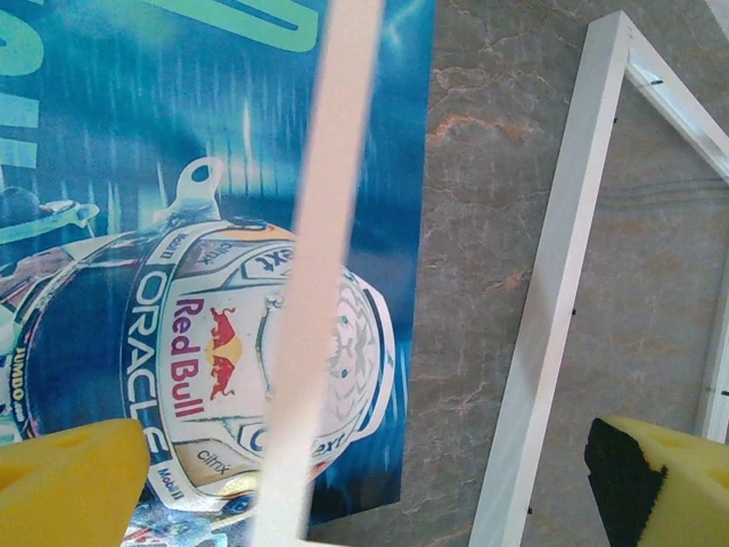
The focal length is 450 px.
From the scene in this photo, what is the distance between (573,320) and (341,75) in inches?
10.01

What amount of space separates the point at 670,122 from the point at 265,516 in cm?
45.9

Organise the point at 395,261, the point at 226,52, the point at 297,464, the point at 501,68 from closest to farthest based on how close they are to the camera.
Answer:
the point at 226,52
the point at 297,464
the point at 395,261
the point at 501,68

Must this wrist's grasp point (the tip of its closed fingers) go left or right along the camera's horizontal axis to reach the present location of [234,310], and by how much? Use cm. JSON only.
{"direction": "left", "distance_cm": 5.7}

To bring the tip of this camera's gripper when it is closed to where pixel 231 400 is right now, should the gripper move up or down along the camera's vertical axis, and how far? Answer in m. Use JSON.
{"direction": "down", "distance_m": 0.022}

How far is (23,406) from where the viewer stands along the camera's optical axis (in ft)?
0.53

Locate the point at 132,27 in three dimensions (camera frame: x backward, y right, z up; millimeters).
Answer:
(-172, -88, 96)

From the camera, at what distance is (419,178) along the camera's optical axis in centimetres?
25.5

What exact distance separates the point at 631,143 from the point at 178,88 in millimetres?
365

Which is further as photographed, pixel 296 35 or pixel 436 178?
pixel 436 178

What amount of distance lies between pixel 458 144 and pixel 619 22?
0.539ft

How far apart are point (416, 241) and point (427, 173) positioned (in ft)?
0.13

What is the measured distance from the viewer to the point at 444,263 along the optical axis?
27.0 cm

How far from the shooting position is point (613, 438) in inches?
3.26

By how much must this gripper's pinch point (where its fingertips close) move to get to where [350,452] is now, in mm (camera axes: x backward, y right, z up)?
(-147, -6, -61)

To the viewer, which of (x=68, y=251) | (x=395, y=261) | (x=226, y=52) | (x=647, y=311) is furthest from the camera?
(x=647, y=311)

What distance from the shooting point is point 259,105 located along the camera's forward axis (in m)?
0.20

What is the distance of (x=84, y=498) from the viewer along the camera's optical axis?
7.7cm

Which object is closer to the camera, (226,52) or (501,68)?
(226,52)

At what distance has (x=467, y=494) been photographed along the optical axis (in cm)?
29.5

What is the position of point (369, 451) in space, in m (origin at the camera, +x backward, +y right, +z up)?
(-0.248, 0.006, -0.098)

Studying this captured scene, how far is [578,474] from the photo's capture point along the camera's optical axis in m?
0.36

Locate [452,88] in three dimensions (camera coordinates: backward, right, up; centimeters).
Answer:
(-26.5, 5.6, 11.1)

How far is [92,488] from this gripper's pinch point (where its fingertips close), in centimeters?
5.1

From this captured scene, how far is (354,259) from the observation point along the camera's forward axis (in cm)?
23.5

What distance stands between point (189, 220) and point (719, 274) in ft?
1.86

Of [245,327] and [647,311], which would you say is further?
[647,311]
